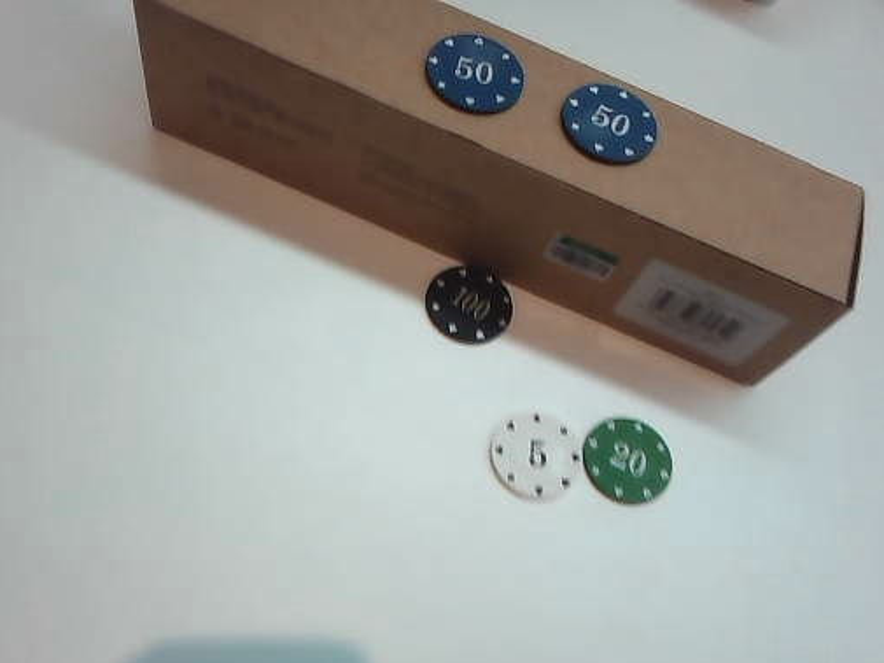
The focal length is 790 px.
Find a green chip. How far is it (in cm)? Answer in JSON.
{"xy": [627, 459], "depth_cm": 33.1}
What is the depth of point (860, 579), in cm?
33.2
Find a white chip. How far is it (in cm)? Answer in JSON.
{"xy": [534, 455], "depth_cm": 32.4}
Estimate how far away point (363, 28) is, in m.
0.307
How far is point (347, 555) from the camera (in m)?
0.294
